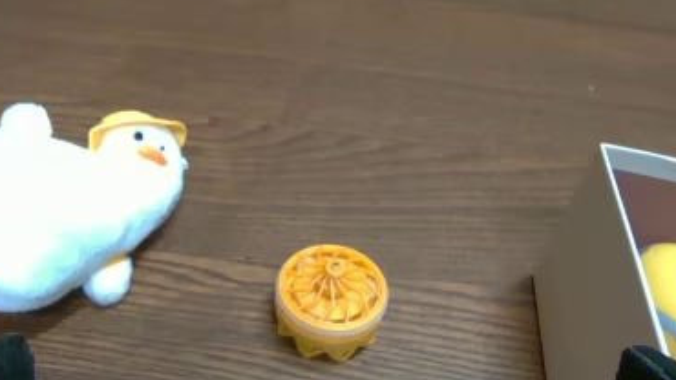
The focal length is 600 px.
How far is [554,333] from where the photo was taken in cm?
28.0

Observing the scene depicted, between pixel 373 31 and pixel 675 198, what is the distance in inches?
12.20

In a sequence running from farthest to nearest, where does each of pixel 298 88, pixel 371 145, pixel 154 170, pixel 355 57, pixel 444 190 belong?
1. pixel 355 57
2. pixel 298 88
3. pixel 371 145
4. pixel 444 190
5. pixel 154 170

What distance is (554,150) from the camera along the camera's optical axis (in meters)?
0.423

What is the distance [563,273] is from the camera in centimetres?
28.3

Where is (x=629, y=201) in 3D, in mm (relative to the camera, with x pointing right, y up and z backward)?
(138, -5, -284)

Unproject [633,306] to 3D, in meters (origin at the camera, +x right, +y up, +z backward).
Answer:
(0.103, -0.040, -0.210)

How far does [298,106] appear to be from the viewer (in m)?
0.422

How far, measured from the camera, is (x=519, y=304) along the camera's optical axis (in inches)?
12.36

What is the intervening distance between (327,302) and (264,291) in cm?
4.3

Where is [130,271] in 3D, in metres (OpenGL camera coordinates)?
(-0.099, -0.038, -0.283)

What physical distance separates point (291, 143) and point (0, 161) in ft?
0.605

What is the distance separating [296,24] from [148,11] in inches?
5.03

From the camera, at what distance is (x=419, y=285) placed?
314mm

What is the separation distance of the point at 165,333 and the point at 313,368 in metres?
0.069

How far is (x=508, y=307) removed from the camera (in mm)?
312

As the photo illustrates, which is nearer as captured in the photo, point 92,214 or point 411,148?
point 92,214

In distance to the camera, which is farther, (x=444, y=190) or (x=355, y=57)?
(x=355, y=57)

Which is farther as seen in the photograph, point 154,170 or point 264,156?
point 264,156

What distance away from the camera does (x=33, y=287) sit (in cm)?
24.0

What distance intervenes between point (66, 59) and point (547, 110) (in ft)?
1.202

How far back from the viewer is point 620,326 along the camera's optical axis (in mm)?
217

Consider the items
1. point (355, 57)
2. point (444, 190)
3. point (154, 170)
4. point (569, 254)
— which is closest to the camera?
point (569, 254)
